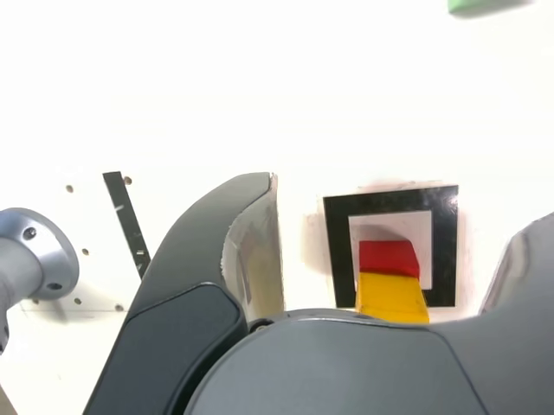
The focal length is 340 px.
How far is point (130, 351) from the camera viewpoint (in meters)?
0.064

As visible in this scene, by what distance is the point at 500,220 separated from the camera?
0.244 m

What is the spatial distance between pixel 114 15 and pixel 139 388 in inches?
10.70

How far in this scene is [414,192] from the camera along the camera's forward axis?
249mm

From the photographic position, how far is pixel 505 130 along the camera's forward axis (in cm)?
22.2

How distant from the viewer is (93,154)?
0.961ft

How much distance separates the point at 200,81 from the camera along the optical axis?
0.823ft

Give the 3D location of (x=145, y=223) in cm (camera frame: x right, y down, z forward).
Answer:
(-11.8, 1.4, 30.9)

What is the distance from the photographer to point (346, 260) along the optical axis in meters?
0.282

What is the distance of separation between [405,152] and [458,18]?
0.086 meters

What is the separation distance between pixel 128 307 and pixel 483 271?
1.099ft

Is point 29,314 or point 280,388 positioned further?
point 29,314

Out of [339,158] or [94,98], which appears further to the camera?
[94,98]

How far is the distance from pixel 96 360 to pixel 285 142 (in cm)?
35.1

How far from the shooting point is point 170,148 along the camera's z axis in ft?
0.906

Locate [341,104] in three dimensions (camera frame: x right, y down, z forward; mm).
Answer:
(47, -73, 237)

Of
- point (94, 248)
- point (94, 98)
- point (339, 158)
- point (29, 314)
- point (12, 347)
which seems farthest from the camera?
point (12, 347)

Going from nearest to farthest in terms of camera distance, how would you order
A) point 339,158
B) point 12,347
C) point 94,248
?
point 339,158 → point 94,248 → point 12,347

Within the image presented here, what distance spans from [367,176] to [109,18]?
0.735 ft

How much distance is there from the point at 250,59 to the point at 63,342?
0.390 meters

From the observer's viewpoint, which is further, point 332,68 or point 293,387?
point 332,68

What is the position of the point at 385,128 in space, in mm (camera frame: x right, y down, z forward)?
(78, -56, 237)

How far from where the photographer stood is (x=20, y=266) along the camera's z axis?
0.309 m
